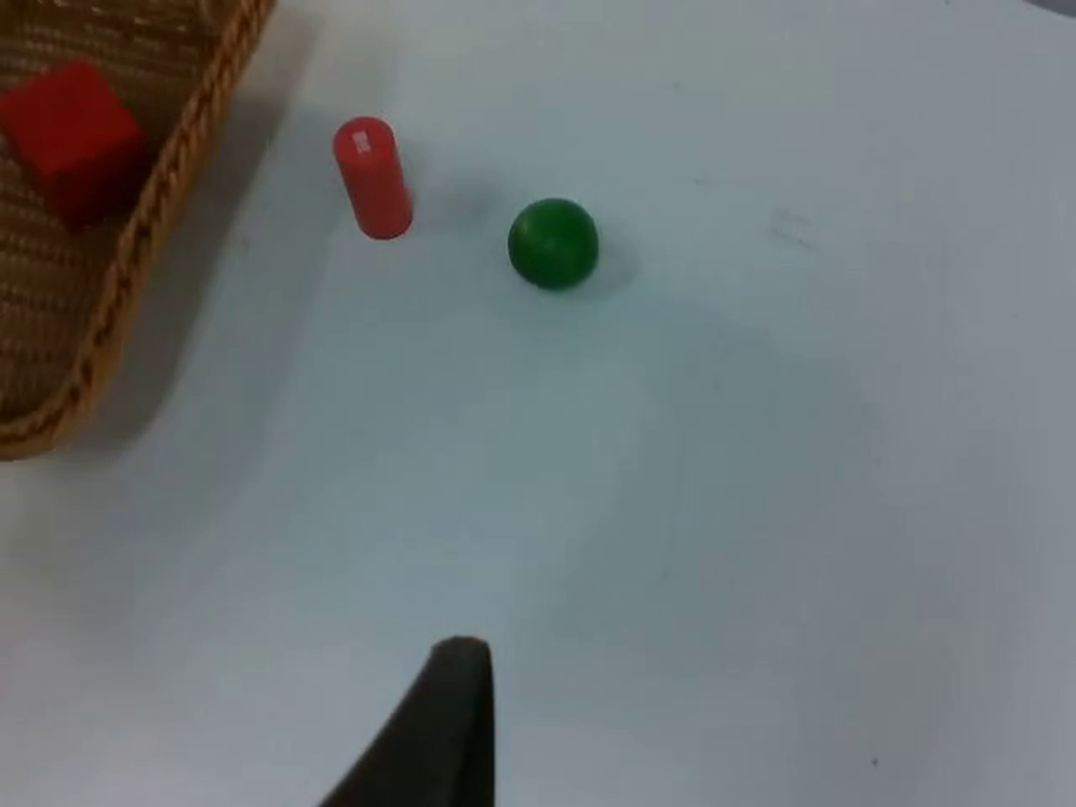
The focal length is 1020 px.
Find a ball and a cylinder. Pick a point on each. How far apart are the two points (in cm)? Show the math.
Ball: at (555, 241), depth ≈ 49.1 cm
Cylinder: at (372, 177), depth ≈ 49.2 cm
Difference in the image plane ≈ 9.3 cm
Depth difference = 49.2 - 49.1 = 0.1 cm
Distance = √(difference in the image plane² + depth difference²) = √(9.3² + 0.1²) = 9.3 cm
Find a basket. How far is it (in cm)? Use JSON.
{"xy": [153, 251], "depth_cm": 46.8}
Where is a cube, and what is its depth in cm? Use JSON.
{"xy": [73, 137], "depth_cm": 49.0}
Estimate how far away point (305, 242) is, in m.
0.539
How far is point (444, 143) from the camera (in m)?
0.561
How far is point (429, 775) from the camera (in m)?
0.083
